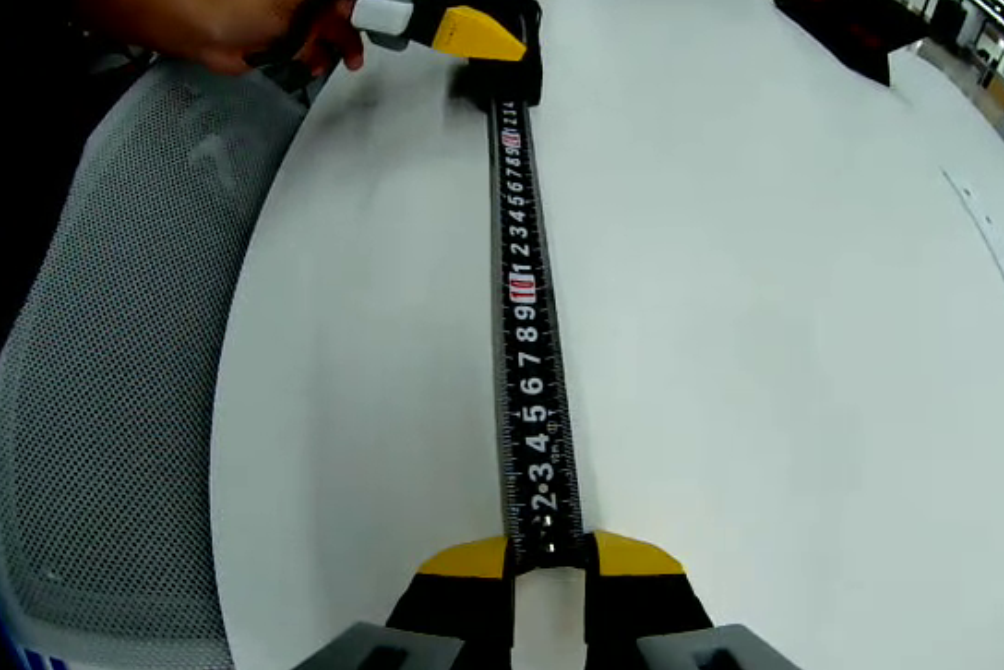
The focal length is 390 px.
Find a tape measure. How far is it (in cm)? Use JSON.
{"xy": [537, 464], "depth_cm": 11.5}
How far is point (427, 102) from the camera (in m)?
0.23
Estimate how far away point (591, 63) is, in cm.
23.3
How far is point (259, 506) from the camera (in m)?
0.13
